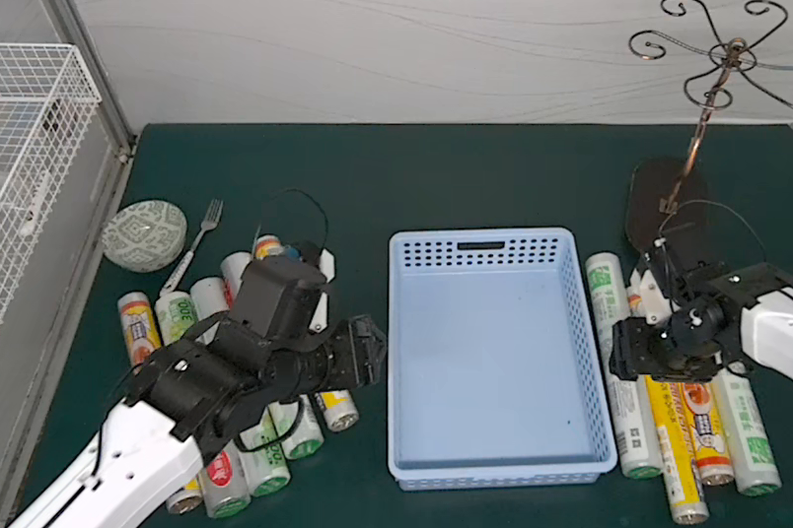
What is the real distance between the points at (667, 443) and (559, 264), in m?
0.280
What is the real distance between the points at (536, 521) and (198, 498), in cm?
38.6
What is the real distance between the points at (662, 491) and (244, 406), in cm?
54.6
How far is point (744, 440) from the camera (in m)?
0.854
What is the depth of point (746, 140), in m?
1.272
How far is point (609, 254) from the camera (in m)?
1.024
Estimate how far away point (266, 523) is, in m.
0.826
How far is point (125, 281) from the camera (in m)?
1.040
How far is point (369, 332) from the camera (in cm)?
69.7
